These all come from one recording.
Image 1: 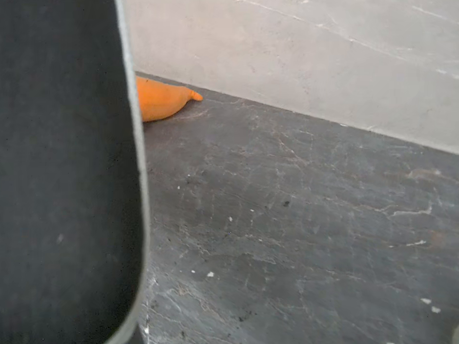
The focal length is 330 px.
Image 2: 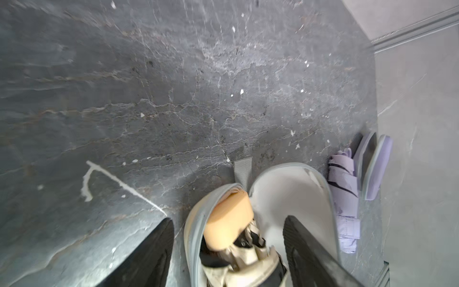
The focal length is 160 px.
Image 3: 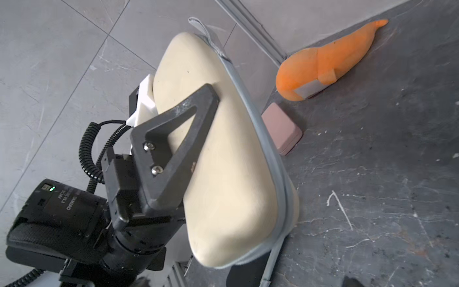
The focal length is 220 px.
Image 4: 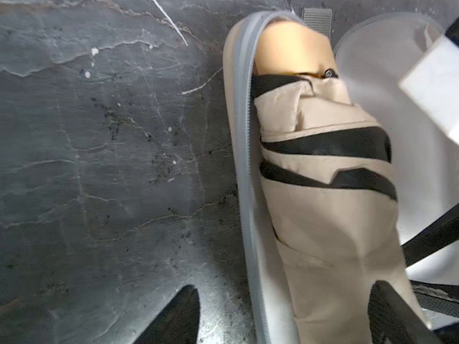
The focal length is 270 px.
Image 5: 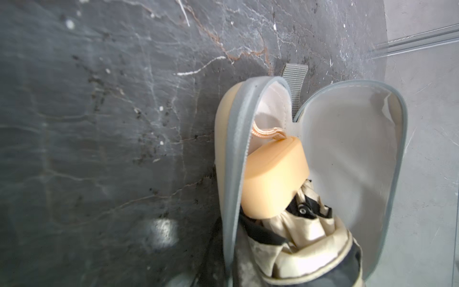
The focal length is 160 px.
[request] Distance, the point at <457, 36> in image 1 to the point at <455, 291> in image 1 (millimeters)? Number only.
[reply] 247
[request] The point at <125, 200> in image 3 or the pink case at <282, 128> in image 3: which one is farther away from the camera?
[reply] pink case at <282, 128> in image 3
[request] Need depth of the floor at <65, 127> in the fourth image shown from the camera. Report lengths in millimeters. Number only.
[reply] 119
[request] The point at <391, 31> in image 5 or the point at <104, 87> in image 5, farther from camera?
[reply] point at <391, 31> in image 5
